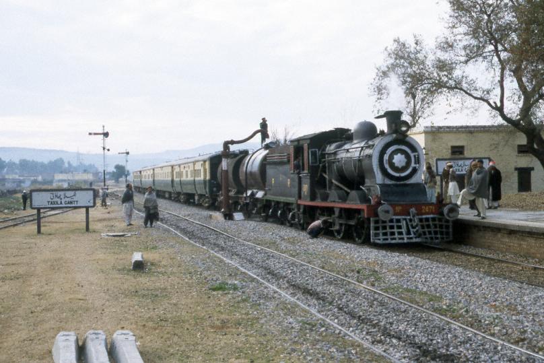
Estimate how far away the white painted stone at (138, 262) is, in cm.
1189.8
